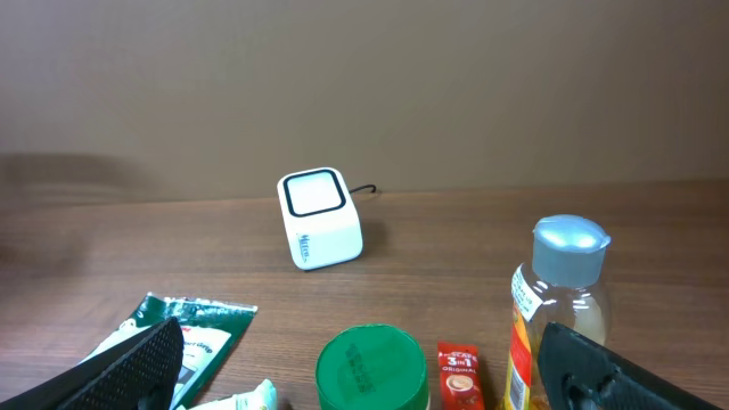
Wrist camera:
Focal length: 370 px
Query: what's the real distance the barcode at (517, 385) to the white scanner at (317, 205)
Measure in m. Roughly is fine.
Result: It's about 0.30 metres.
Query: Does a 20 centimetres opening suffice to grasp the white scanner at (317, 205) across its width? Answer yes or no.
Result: yes
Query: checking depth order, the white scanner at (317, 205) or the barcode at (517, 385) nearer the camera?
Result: The barcode, by the look of it.
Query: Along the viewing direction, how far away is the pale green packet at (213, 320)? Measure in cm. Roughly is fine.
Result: The pale green packet at (213, 320) sits about 38 centimetres away.
